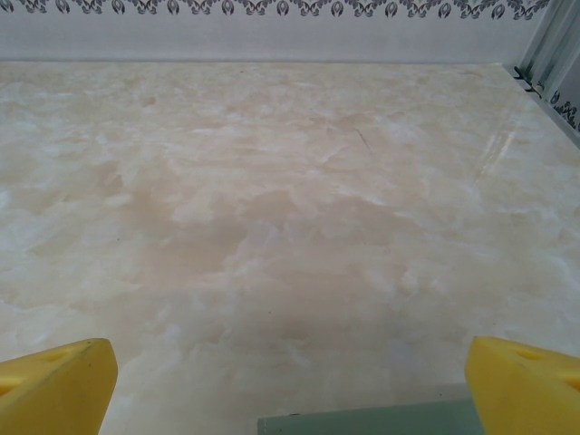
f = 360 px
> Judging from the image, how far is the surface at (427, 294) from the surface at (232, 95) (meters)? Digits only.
0.252
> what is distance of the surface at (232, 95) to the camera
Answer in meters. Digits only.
0.341
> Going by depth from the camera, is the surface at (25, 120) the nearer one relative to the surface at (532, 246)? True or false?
False
